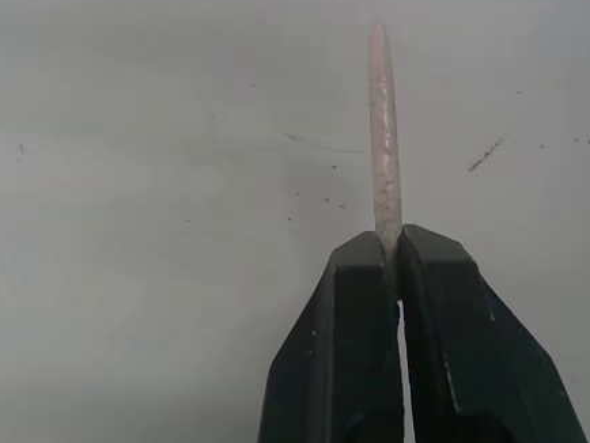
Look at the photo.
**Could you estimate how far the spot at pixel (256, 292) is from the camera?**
13.3cm

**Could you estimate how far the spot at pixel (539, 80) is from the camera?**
16.1cm

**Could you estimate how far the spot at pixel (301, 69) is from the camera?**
15.9cm

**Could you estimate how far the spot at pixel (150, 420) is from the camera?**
12.1cm

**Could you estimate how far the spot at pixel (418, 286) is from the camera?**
7.5cm

